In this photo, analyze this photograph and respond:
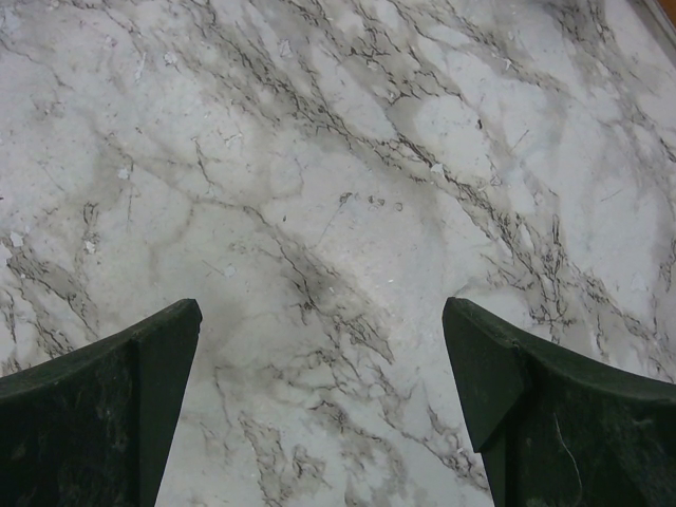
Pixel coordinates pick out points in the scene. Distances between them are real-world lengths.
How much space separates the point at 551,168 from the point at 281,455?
10.47 inches

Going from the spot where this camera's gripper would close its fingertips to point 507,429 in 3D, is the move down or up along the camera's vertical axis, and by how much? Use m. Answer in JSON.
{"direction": "down", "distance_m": 0.022}

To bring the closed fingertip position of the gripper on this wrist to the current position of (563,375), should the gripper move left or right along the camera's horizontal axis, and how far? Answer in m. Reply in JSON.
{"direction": "right", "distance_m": 0.049}

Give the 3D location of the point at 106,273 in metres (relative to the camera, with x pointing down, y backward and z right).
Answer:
(0.010, -0.239, -0.136)

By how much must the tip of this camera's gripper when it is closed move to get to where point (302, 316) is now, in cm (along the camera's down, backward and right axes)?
(2.0, -11.1, -1.7)

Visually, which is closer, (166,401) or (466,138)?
(166,401)

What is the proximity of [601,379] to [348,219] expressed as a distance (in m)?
0.200

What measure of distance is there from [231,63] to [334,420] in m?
0.231

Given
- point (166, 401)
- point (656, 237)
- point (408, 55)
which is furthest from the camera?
point (656, 237)

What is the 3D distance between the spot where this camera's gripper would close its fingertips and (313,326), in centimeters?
11.6

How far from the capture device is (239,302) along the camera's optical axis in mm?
253

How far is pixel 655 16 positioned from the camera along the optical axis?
1.001ft

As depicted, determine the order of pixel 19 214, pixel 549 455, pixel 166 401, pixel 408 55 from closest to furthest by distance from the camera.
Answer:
1. pixel 549 455
2. pixel 166 401
3. pixel 19 214
4. pixel 408 55

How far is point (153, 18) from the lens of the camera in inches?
9.54

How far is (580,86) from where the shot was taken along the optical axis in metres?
0.295

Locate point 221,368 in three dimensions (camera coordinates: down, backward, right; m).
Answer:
(0.068, -0.252, -0.072)

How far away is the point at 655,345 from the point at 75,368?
37.1 centimetres

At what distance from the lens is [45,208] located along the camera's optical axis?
0.233m

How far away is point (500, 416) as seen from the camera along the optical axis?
100 millimetres

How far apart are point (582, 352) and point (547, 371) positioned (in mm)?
260

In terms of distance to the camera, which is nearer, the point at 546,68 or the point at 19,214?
the point at 19,214

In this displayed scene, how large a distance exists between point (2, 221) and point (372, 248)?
0.213 metres

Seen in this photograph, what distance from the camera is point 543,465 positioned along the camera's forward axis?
0.264 feet

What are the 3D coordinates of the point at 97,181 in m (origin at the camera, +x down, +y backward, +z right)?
(-0.043, -0.238, -0.140)

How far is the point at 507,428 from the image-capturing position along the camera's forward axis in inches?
3.79

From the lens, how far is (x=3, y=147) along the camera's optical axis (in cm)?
22.9

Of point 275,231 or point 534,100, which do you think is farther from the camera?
point 534,100
